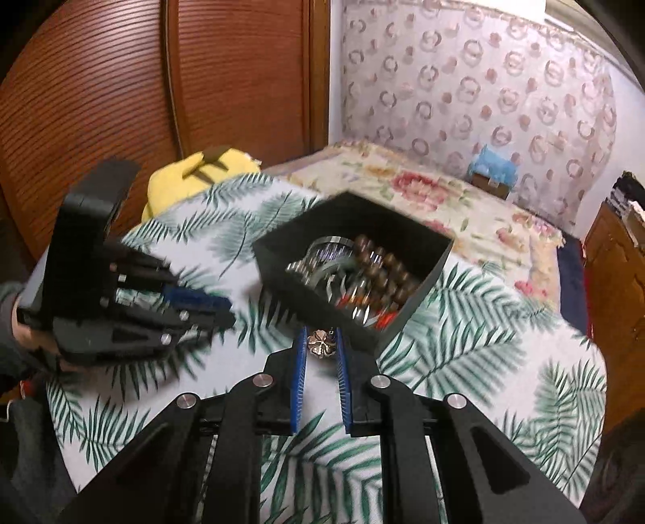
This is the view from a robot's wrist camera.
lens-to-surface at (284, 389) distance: 7.9 centimeters
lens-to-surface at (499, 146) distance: 131.3 centimeters
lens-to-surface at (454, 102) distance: 132.0 centimeters
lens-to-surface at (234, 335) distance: 20.2 centimeters
